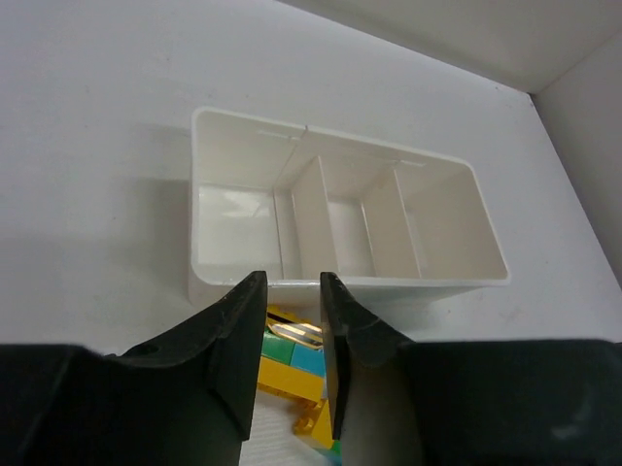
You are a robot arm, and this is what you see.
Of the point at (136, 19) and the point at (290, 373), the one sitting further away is the point at (136, 19).
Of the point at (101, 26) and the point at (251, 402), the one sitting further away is the point at (101, 26).
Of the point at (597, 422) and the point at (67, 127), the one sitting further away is the point at (67, 127).
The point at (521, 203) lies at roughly 60.8 cm from the camera.
